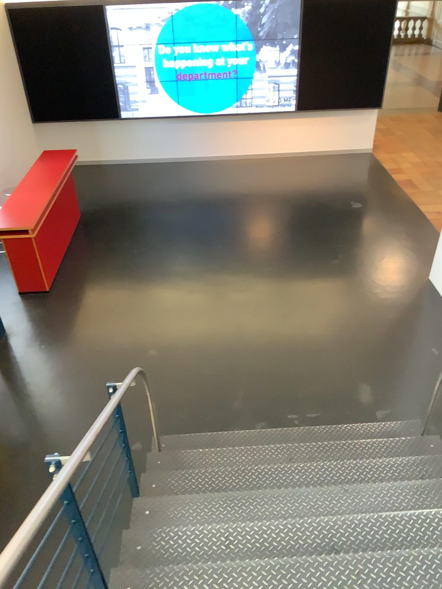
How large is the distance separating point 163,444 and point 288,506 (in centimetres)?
131

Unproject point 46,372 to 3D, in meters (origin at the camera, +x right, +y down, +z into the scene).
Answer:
(-1.68, 0.82, 4.74)

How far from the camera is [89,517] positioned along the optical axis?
2402 mm

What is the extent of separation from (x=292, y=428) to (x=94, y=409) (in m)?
1.72

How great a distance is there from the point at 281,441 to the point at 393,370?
61.1 inches

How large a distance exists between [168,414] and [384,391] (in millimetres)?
1943

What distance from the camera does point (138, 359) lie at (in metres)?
4.88

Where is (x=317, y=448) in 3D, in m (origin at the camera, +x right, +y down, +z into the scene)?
(0.70, 1.16, 3.54)

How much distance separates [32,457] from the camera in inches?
154

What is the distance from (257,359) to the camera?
4.85 meters

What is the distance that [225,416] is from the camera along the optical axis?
4.23 m

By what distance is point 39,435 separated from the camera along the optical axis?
13.6 ft

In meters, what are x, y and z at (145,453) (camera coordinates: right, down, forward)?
(-0.55, 1.22, 3.63)

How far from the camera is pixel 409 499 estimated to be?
279 centimetres

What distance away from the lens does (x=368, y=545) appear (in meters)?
2.38

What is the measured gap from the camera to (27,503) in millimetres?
3535

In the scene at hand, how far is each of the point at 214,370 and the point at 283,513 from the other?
2090 mm
